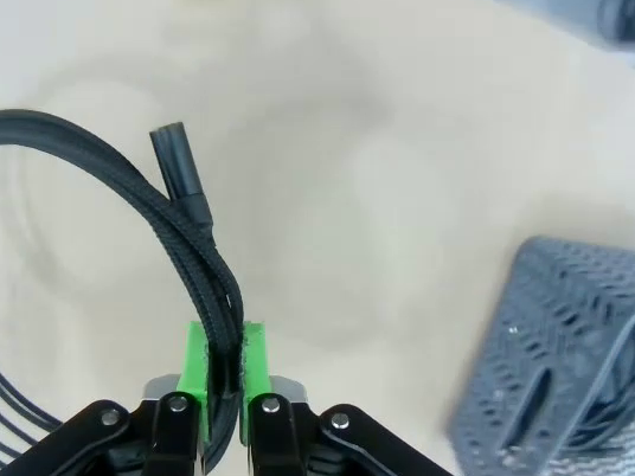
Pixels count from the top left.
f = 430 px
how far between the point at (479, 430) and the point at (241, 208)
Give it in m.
0.243 meters

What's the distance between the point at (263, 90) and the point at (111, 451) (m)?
0.209 meters

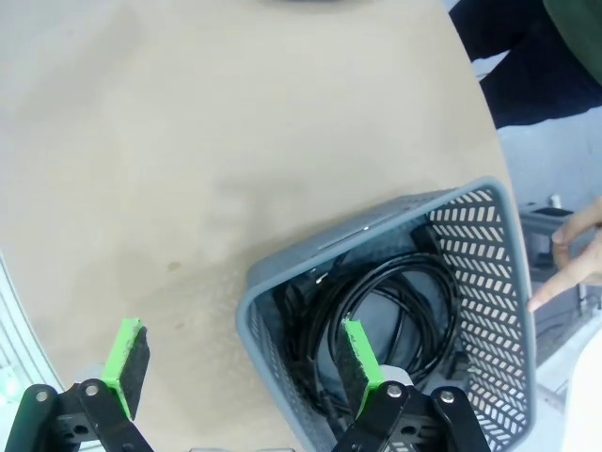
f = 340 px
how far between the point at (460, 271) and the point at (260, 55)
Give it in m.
0.303 meters

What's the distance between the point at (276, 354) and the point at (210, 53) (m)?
0.296 meters

